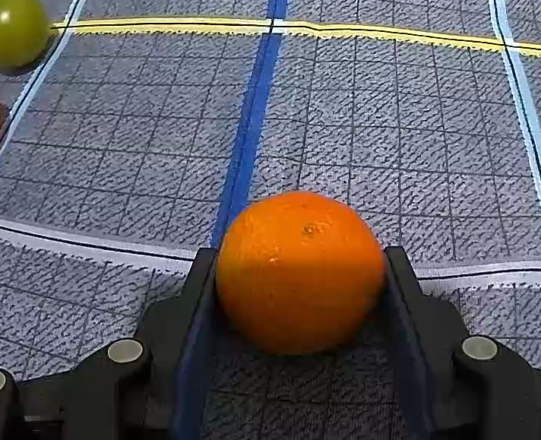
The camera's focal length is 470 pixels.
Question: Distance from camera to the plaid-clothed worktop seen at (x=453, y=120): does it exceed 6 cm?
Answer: yes

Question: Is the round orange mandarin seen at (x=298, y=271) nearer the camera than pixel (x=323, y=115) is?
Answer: yes

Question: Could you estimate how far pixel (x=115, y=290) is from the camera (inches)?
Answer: The depth is 5.3 in.

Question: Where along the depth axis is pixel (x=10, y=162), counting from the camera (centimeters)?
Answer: Maybe 16.2 cm.

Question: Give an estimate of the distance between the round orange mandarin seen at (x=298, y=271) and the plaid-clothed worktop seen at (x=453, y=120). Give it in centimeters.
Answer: Roughly 9.3 cm in a straight line.

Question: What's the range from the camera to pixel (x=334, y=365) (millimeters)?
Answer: Approximately 117 mm.

